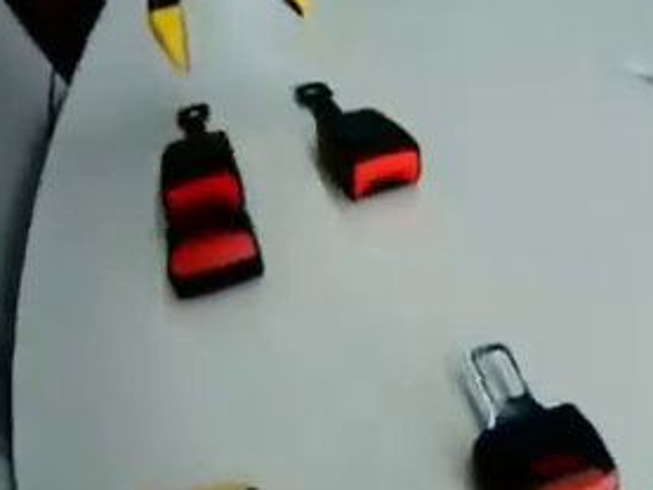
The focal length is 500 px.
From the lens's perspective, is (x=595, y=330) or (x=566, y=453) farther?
(x=595, y=330)

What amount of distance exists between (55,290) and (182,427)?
13.2 cm

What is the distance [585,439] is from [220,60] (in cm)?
46.9

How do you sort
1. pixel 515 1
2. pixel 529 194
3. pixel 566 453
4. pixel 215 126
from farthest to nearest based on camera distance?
pixel 515 1 → pixel 215 126 → pixel 529 194 → pixel 566 453

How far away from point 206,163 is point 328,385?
0.152 meters

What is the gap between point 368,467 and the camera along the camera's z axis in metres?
0.197

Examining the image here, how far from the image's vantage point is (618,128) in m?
0.383

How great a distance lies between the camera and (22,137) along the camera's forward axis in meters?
0.389

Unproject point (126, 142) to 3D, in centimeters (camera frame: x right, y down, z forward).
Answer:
(-16.9, -8.5, 38.5)

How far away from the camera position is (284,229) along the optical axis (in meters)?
0.301

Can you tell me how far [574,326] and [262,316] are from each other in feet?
0.544

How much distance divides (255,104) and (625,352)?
33.7 centimetres

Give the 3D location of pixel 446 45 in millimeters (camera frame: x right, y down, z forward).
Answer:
(121, -217, 497)

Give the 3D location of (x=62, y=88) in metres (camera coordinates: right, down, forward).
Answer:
(-0.303, -0.174, 0.485)

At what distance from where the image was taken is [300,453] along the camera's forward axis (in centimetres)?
20.4

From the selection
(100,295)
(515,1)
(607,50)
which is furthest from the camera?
(515,1)

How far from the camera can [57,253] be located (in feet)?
0.984

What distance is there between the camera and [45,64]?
0.459m

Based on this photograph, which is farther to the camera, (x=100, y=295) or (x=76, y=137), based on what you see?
(x=76, y=137)

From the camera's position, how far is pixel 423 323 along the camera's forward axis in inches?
9.78

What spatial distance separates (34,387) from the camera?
0.231 meters

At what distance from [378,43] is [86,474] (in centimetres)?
46.9

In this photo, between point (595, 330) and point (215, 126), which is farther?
point (215, 126)
